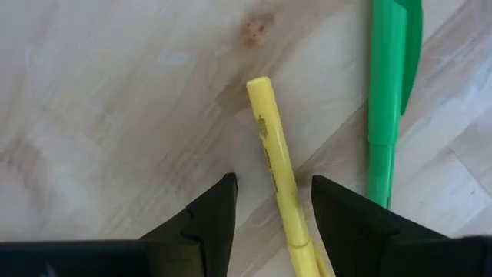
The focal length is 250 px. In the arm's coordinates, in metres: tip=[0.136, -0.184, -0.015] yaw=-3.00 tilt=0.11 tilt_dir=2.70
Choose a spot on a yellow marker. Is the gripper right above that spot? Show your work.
Yellow marker: at (275, 165)
Spot straight below the gripper: (271, 184)
Error right in the picture ≈ -0.001 m
Error up in the picture ≈ 0.015 m
Picture right, in the arm's axes = (cos(yaw), sin(yaw)) = (cos(-3.00), sin(-3.00)) = (-0.990, -0.141)
Picture up, in the arm's axes = (-sin(yaw), cos(yaw)) = (0.141, -0.990)
Move = error right · picture right + error up · picture up = -0.001 · (-0.990, -0.141) + 0.015 · (0.141, -0.990) = (0.003, -0.015) m
New position = tip + move = (0.136, -0.184) + (0.003, -0.015) = (0.139, -0.199) m
Length of the move = √(0.003² + (-0.015)²) = 0.015 m
Lined up (within 0.02 m)? 0.015 < 0.02, so yes
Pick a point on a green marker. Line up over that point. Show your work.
Green marker: at (384, 100)
Spot straight below the gripper: (271, 184)
Error right in the picture ≈ 0.040 m
Error up in the picture ≈ 0.038 m
Picture right, in the arm's axes = (cos(yaw), sin(yaw)) = (cos(-3.00), sin(-3.00)) = (-0.990, -0.141)
Picture up, in the arm's axes = (-sin(yaw), cos(yaw)) = (0.141, -0.990)
Move = error right · picture right + error up · picture up = 0.040 · (-0.990, -0.141) + 0.038 · (0.141, -0.990) = (-0.034, -0.043) m
New position = tip + move = (0.136, -0.184) + (-0.034, -0.043) = (0.102, -0.227) m
Length of the move = √((-0.034)² + (-0.043)²) = 0.055 m
Lined up to begin with (within 0.02 m)? 0.055 ≥ 0.02, so no
